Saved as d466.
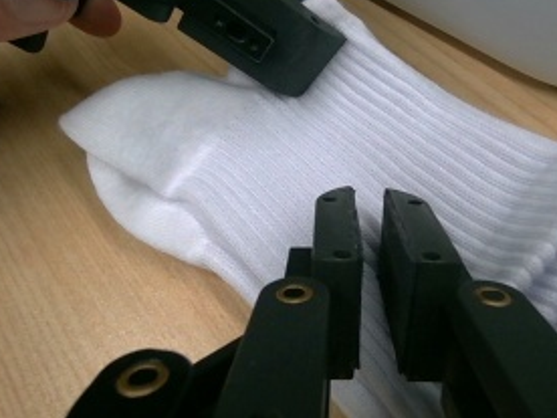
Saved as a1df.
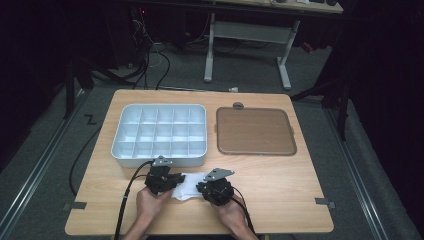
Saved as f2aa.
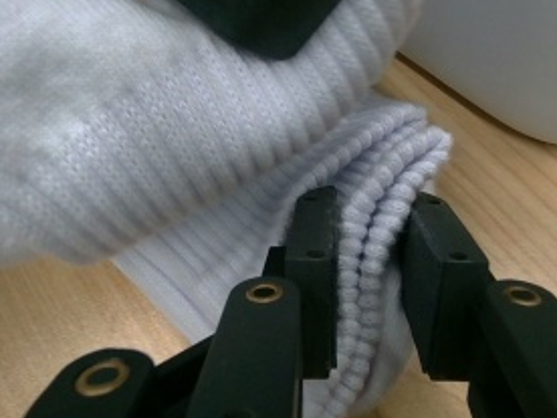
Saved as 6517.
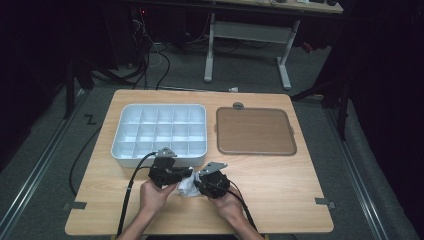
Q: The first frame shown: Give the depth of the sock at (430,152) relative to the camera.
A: 11.6 cm.
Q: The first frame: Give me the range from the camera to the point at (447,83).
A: 14.1 cm.
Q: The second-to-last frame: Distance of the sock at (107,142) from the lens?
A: 7.3 cm.
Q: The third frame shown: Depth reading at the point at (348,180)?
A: 9.8 cm.
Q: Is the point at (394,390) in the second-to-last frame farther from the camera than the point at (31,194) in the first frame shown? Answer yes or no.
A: No.
